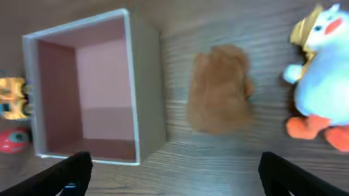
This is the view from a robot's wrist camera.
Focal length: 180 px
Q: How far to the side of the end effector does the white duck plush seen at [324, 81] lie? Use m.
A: Right: 0.157 meters.
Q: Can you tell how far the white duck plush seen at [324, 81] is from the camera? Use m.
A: About 0.182 meters.
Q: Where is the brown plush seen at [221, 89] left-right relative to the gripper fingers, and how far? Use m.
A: Right: 0.071 meters.
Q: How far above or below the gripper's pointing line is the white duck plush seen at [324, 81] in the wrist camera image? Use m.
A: Up: 0.010 meters.
